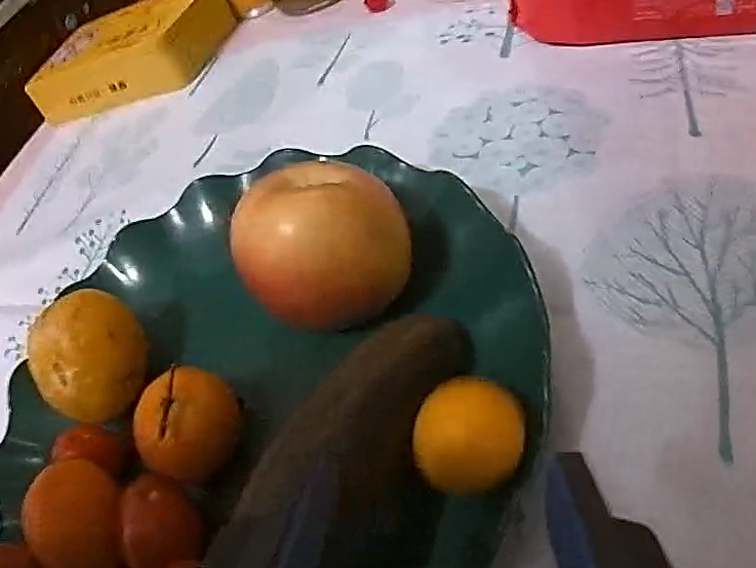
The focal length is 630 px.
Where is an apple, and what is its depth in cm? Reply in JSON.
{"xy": [320, 242], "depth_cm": 20.4}
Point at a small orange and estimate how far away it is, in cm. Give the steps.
Location: (469, 436)
Edges: (469, 376), (469, 495)
Size in the image = 495 - 376 = 119 px
Physical size: about 3.4 cm
Depth = focal length * physical size / size in the image = 630 * 3.4 / 119 = 18.0 cm
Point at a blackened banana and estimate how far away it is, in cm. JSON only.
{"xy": [351, 420], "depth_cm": 16.8}
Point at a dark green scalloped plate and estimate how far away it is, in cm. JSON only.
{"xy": [494, 256], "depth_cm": 22.4}
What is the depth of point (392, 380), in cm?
18.4
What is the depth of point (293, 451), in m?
0.161
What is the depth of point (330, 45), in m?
0.407
